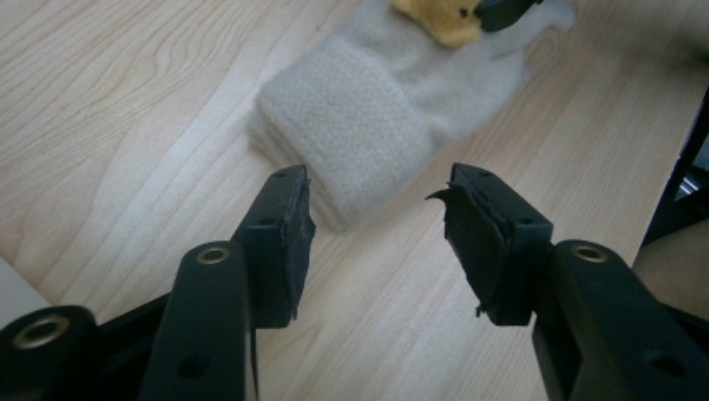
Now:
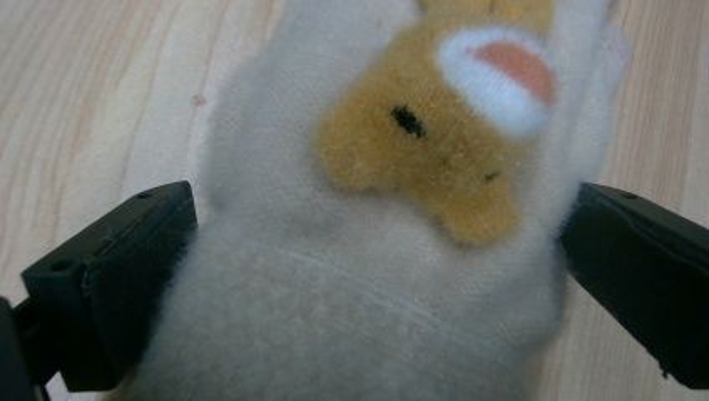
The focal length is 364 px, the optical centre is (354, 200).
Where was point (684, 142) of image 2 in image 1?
[545, 136]
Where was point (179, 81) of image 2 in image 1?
[312, 16]
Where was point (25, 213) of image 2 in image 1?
[225, 43]
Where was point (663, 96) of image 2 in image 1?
[543, 112]
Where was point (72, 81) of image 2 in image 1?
out of view
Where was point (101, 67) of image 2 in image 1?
out of view
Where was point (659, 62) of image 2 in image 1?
[547, 97]
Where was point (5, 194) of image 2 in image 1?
[219, 32]
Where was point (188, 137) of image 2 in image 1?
[308, 41]
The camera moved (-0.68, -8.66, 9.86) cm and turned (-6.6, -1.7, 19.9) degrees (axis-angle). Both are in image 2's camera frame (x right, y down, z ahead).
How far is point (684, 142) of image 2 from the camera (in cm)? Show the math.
Same point in image 1: (545, 136)
Lens distortion: small
Without the rotation = (545, 136) rotated by (6.6, 1.7, -19.9) degrees = (524, 24)
Shift in x = 524 - 684 = -160 px
Pixels from centre = 524 - 354 = 170 px
Depth = (focal length · move right - pixels from centre · move ahead) / shift = (364 · (-0.68) - 170 · 9.86) / (-160) = (-247.52 - 1676.2) / (-160) = -1923.72 / (-160) = 12.0 cm
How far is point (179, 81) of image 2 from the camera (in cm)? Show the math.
Same point in image 1: (312, 16)
Lens distortion: small
Without the rotation = (312, 16) rotated by (6.6, 1.7, -19.9) degrees = (249, -12)
Shift in y = -12 - 81 = -93 px
Pixels from centre = -12 - 200 = -212 px
Depth = (focal length · move down - pixels from centre · move ahead) / shift = (364 · (-8.66) - (-212) · 9.86) / (-93) = (-3152.24 - (-2090.32)) / (-93) = -1061.92 / (-93) = 11.4 cm
